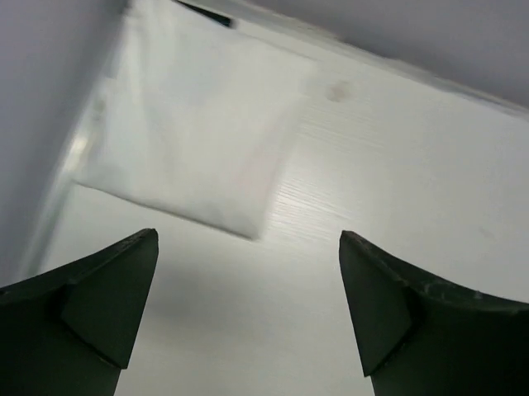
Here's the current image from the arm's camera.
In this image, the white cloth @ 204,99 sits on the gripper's left.
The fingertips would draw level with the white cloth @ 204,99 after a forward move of 263mm.
